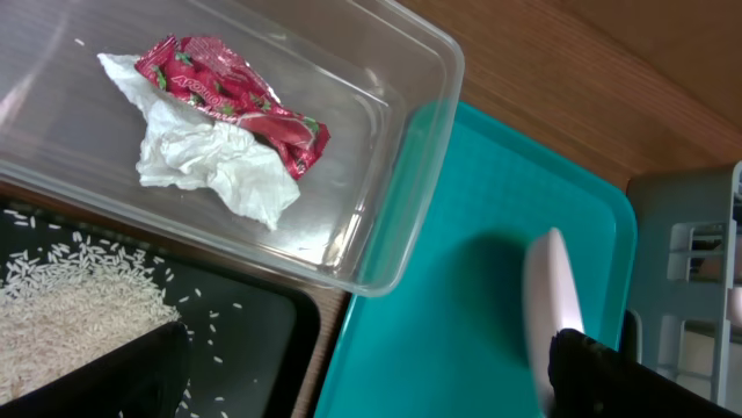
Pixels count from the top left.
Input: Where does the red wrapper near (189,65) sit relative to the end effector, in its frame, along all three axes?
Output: left 12.2 centimeters, up 4.9 centimeters, forward 19.7 centimeters
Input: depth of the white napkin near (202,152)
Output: 25.7 centimeters
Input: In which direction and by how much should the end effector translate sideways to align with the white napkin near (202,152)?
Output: left 11.6 centimeters
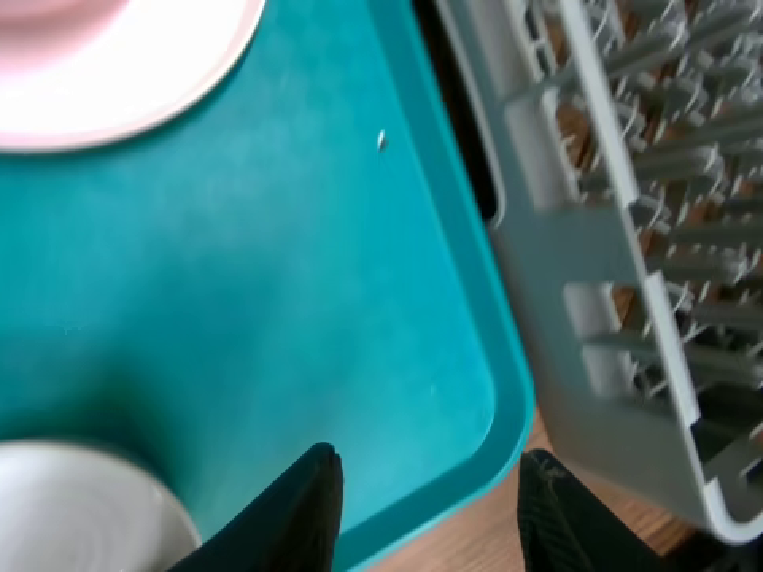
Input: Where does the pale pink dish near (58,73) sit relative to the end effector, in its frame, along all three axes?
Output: left 14.1 centimeters, up 6.0 centimeters, forward 13.9 centimeters
